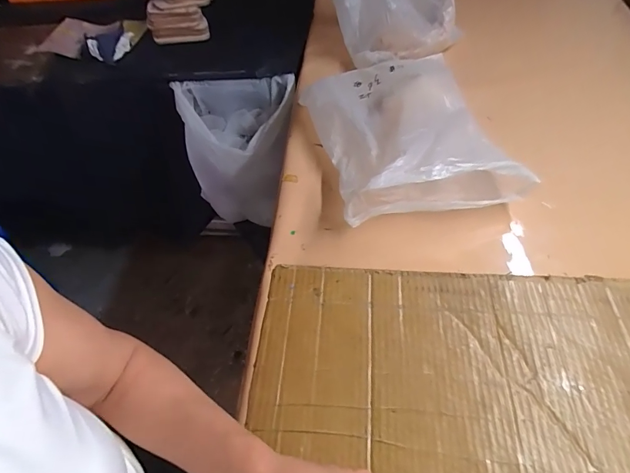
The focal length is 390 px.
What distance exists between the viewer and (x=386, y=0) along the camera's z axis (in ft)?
2.232

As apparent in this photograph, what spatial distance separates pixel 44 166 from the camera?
1109 mm

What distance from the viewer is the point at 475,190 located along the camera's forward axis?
22.90 inches

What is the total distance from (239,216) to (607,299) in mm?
824

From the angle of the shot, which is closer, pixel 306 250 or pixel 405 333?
pixel 405 333

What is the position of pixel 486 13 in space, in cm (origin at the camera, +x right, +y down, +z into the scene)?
(49.1, -63.8, 111.2)

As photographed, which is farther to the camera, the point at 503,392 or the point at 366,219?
the point at 366,219

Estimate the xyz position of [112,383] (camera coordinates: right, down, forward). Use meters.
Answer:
(-0.179, 0.130, 0.343)

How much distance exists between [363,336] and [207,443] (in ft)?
0.709

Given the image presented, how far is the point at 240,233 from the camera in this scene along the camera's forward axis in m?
1.425

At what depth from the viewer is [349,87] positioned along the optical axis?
0.695 meters

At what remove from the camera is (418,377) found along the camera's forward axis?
43.9 cm

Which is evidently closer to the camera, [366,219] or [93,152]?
[366,219]

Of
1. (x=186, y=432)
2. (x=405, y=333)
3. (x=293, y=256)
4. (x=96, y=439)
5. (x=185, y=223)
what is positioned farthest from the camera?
(x=185, y=223)

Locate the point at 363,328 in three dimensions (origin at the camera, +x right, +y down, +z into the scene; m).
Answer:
(0.059, 0.112, 0.472)

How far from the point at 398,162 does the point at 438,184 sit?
11.8 cm

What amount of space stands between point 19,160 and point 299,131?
2.953ft

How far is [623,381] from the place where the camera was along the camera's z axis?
41.9 cm

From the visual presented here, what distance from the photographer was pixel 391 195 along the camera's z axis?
58.5cm

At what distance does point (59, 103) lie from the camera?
94.3 centimetres

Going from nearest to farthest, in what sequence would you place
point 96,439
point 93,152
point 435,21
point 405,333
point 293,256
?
point 96,439, point 405,333, point 293,256, point 435,21, point 93,152

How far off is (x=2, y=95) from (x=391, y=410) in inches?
43.91

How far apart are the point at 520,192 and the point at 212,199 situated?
75.4 cm
